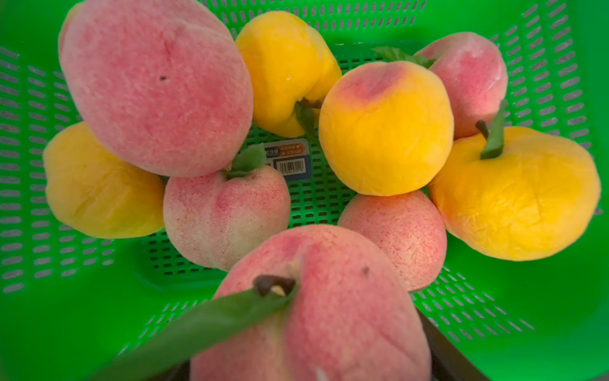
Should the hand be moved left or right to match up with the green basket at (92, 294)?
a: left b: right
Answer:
a: left
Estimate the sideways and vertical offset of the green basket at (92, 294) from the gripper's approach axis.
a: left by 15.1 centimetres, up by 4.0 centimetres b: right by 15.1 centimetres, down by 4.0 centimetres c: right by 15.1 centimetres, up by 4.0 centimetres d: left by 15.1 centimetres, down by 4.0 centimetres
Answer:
d: left by 15.1 centimetres, down by 4.0 centimetres
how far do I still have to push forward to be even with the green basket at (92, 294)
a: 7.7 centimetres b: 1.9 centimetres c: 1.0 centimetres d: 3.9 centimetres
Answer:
d: 3.9 centimetres
